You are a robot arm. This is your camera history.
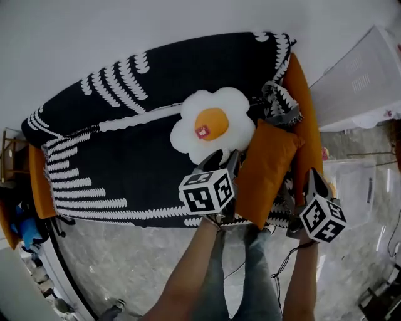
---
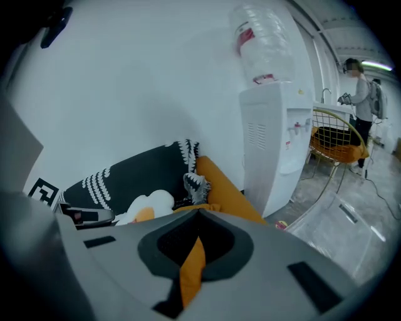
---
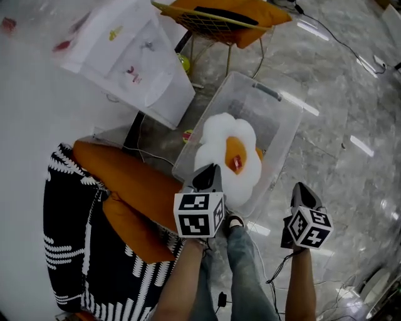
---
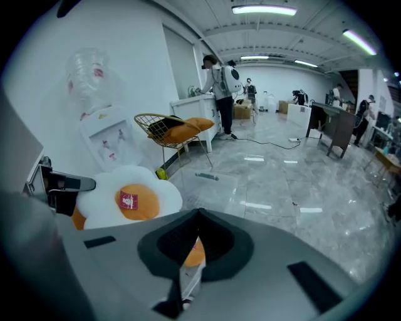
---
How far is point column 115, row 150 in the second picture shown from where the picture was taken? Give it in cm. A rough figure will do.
About 40 cm from the camera.
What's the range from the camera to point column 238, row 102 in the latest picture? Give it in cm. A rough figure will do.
That's 310 cm.
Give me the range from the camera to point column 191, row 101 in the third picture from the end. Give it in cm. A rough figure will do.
Depth: 41 cm.
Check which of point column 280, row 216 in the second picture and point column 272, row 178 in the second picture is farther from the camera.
That would be point column 280, row 216 in the second picture.
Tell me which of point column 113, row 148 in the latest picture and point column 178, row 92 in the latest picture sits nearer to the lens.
Point column 113, row 148 in the latest picture is nearer.
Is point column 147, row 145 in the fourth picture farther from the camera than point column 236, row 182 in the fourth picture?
Yep.
